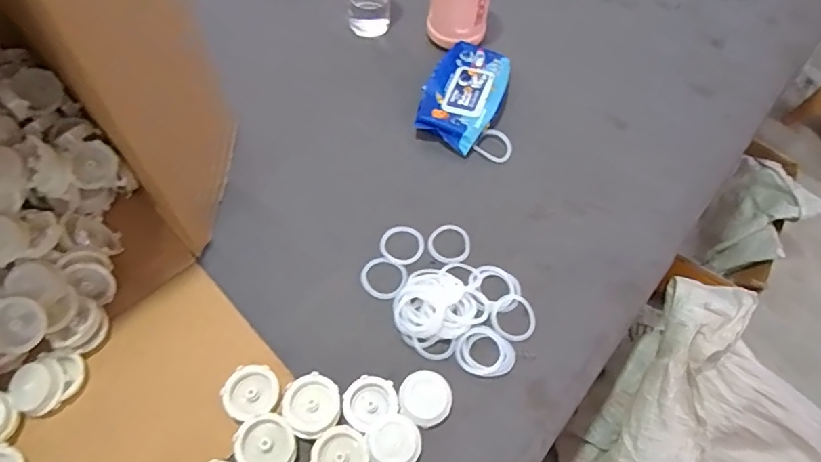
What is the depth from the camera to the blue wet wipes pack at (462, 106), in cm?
82.7
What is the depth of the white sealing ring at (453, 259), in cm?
70.6
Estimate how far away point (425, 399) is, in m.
0.584
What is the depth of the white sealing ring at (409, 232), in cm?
70.2
